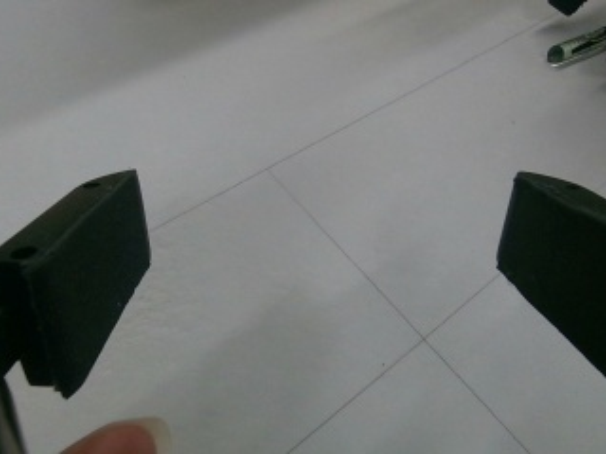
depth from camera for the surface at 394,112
20 cm

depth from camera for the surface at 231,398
12 cm

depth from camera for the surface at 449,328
14 cm

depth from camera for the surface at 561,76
22 cm

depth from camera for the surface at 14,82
20 cm

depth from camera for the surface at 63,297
7 cm

